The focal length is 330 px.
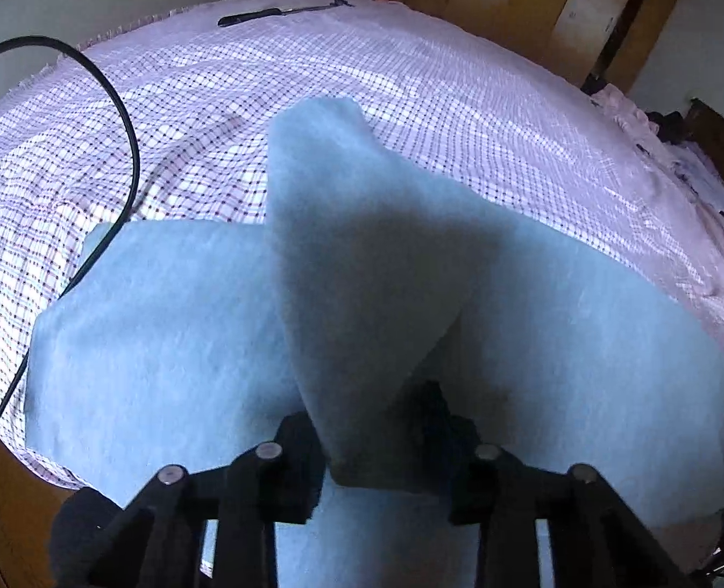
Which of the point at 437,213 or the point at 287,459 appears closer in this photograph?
the point at 287,459

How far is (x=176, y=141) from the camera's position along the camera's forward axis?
0.165 meters

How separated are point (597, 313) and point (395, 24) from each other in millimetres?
755

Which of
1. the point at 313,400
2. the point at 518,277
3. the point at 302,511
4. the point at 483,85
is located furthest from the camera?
the point at 483,85

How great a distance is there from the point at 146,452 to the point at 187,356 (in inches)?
1.68

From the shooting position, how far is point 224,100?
0.203m

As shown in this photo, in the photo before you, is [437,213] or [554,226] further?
[554,226]

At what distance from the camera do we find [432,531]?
9.4 centimetres

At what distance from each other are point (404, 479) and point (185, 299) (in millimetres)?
109

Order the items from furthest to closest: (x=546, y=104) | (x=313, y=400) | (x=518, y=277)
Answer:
(x=546, y=104) → (x=518, y=277) → (x=313, y=400)

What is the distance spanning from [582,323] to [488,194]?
0.325 ft

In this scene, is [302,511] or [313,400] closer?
[302,511]

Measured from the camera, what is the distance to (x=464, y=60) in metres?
0.467

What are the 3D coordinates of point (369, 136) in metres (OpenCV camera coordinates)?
(0.004, -0.100, 0.191)

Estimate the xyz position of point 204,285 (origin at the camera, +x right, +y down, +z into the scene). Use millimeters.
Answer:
(-64, -4, 124)

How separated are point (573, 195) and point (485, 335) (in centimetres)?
20.5

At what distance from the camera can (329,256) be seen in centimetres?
13.6

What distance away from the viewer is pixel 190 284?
124mm

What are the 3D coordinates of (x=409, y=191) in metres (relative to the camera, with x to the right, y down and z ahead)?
(0.025, -0.054, 0.166)

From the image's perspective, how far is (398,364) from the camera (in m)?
0.122

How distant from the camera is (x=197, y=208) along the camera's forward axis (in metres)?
0.143

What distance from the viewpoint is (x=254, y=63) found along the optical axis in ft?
0.843

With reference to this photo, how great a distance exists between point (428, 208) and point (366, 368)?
0.091m
